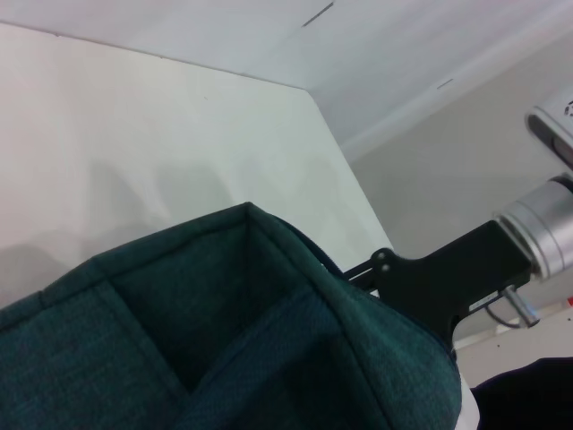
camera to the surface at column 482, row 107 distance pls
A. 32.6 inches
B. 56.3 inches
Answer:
B
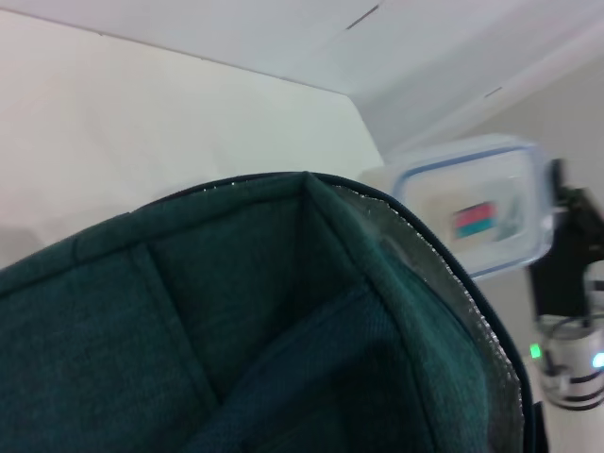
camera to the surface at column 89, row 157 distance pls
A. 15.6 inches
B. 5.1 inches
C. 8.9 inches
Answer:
A
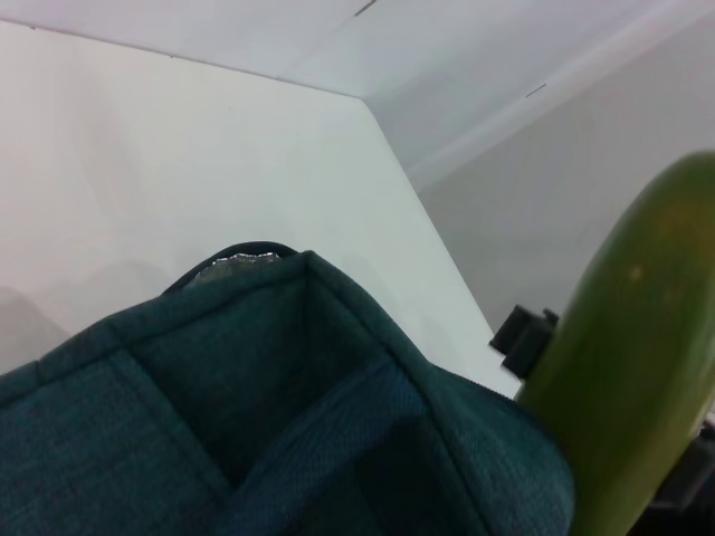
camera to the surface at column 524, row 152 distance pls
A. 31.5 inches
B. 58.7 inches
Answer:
B
